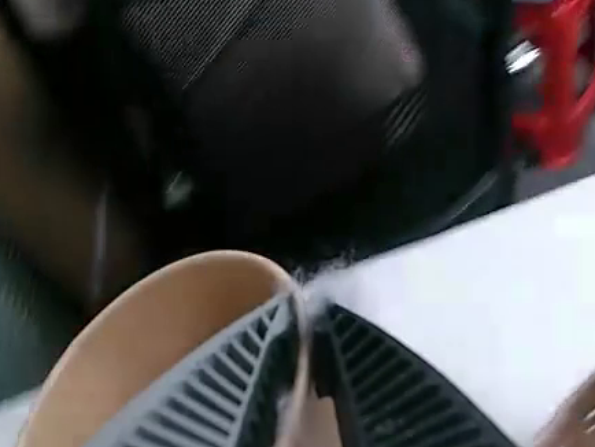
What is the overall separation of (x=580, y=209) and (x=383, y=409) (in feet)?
1.358

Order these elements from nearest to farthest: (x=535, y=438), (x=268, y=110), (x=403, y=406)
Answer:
(x=403, y=406), (x=535, y=438), (x=268, y=110)

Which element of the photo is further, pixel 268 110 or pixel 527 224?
pixel 268 110

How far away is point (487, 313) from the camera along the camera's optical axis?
16.82 inches

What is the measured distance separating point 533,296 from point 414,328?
0.276ft

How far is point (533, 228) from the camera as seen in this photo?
0.456 meters

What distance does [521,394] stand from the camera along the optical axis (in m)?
0.391

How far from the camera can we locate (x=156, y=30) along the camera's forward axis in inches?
22.86

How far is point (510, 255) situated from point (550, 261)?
0.027 metres

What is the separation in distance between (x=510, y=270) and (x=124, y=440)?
1.292 ft

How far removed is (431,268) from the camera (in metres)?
0.456

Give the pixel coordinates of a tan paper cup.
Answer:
[130,343]

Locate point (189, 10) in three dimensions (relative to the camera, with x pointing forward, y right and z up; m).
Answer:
(0.573, -0.100, 0.198)

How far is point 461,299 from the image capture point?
43.7 cm

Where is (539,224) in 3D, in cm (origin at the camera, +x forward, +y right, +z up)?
(45.8, 17.9, -0.1)

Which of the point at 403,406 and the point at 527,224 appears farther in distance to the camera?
the point at 527,224

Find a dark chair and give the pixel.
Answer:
[294, 111]

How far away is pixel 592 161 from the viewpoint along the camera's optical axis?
1.350m

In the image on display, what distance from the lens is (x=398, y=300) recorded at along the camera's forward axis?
44.7 cm
